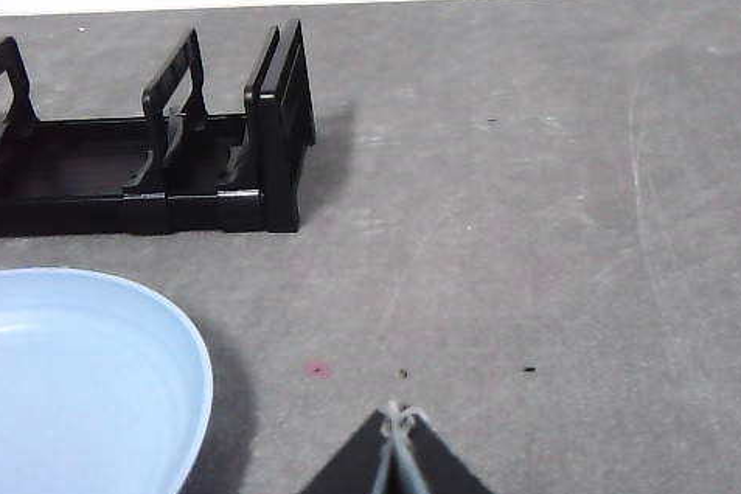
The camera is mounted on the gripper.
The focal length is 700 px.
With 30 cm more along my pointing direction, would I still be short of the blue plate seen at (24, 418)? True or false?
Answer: False.
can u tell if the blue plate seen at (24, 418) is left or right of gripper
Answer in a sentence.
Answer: The blue plate seen at (24, 418) lies to the gripper's left.
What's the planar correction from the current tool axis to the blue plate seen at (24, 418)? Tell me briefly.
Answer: Move 15.0 cm to the left and 7.7 cm down.
